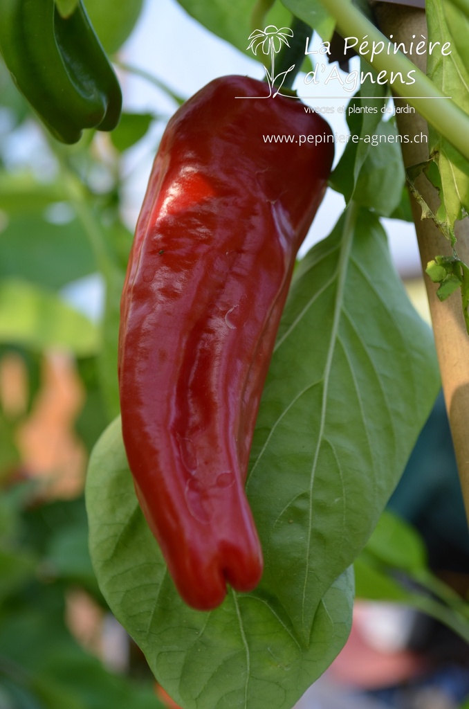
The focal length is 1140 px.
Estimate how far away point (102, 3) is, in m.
0.439
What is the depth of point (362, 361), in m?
0.349
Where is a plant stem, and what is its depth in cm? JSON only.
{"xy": [293, 52], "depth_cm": 33.9}
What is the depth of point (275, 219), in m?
0.321
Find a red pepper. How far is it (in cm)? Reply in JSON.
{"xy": [212, 318], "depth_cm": 30.3}
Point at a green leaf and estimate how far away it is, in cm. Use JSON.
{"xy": [335, 410], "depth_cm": 33.9}
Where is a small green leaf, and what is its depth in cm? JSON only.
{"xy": [382, 173], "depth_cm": 35.5}
